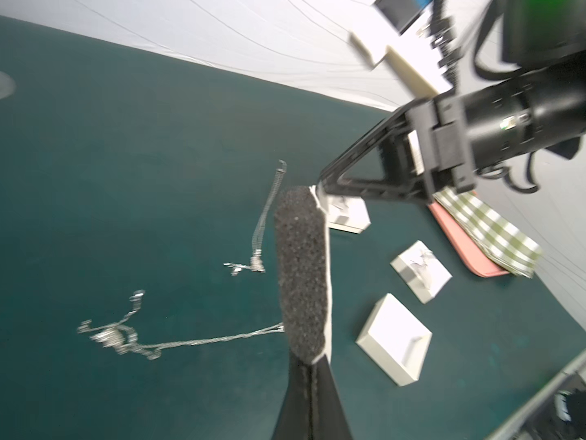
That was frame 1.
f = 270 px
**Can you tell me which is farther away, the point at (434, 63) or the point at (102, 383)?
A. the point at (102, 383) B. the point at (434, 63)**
A.

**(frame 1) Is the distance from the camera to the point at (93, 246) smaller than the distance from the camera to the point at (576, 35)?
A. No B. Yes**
A.

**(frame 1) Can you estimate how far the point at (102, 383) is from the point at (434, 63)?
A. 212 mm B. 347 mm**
B.

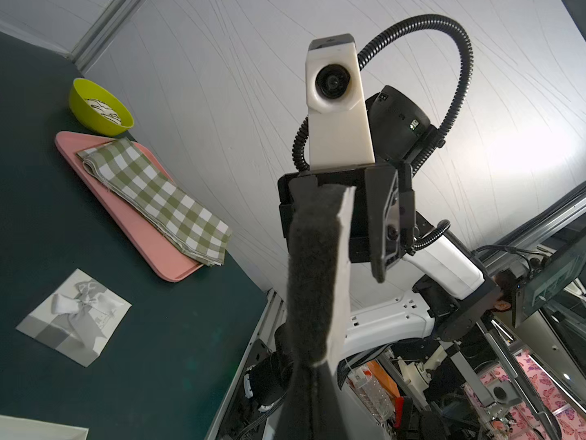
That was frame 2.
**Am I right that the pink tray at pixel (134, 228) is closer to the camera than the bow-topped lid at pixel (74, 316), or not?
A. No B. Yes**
A.

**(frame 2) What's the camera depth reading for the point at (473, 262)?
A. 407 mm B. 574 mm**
A.

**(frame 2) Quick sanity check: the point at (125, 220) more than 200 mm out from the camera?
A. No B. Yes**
B.

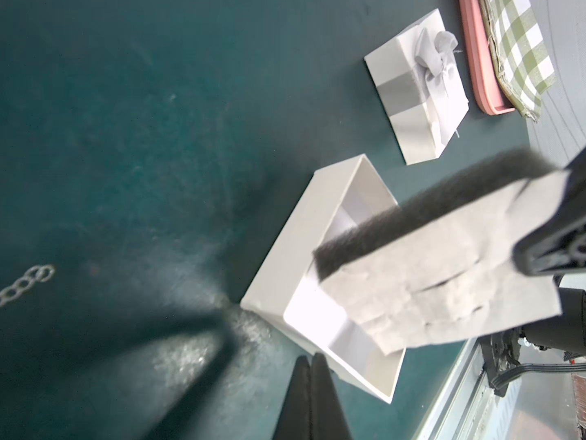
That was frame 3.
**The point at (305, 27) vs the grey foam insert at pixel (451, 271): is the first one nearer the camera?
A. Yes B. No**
B.

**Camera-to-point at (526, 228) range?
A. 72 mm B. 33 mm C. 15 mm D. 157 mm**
A.

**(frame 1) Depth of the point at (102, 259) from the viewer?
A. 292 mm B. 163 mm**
A.

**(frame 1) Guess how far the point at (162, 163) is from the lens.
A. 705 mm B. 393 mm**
B.

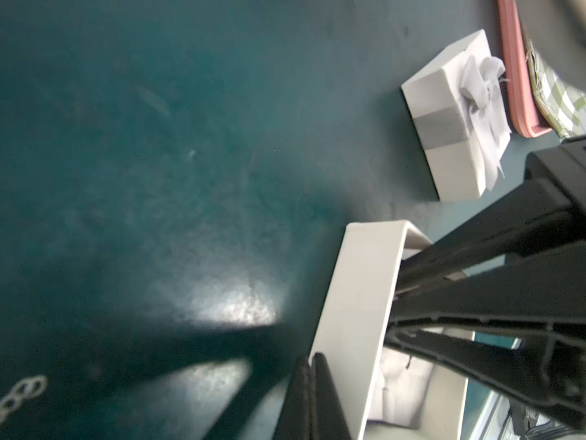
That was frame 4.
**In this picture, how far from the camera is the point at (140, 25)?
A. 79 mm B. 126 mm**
A.

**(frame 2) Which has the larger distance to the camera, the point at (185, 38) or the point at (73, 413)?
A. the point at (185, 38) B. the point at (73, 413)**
A.

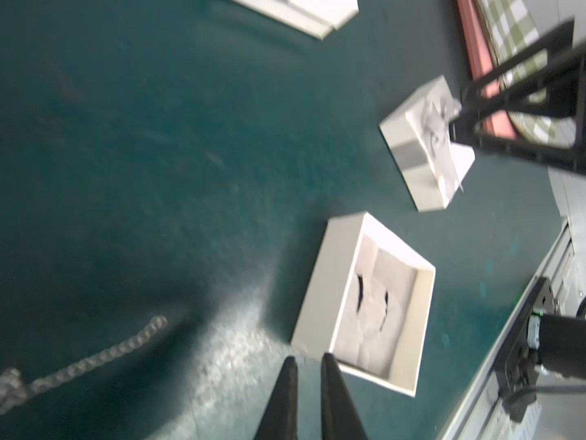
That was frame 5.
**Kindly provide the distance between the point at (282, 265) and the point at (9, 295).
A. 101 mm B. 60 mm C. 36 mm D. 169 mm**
A.

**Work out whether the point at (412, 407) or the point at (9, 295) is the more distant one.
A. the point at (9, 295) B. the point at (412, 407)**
B.

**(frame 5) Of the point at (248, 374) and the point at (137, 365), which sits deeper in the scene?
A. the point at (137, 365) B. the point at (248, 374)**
B.

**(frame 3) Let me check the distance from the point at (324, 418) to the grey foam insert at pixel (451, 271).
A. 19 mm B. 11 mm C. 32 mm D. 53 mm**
D.

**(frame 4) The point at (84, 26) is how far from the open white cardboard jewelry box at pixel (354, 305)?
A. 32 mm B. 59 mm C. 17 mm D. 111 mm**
D.

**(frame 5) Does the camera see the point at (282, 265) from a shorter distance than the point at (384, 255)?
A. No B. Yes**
B.

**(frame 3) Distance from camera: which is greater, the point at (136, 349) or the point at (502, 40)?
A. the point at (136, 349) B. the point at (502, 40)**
B.

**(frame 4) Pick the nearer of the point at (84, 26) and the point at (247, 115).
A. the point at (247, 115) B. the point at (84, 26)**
B.

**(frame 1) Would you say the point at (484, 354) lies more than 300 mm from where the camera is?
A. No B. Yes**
B.

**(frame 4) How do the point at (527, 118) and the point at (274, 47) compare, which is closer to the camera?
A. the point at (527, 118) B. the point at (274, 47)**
B.

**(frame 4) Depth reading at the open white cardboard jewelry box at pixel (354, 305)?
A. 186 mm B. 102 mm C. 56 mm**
B.

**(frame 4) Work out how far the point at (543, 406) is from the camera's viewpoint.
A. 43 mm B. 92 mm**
B.

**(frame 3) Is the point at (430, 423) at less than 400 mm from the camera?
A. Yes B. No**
A.

